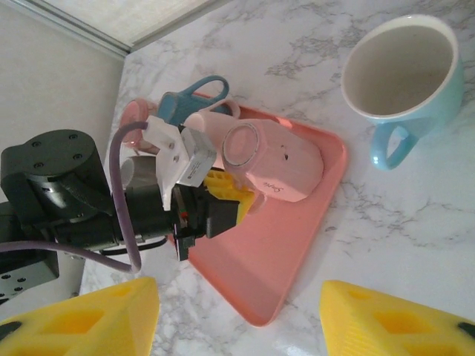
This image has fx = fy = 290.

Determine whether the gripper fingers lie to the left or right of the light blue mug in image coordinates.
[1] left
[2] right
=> 1
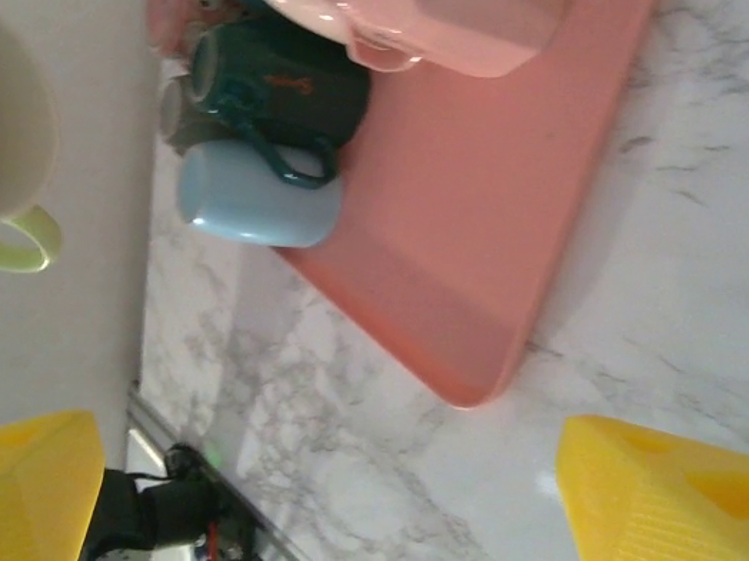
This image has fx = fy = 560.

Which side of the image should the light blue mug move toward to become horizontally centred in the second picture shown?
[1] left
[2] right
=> 2
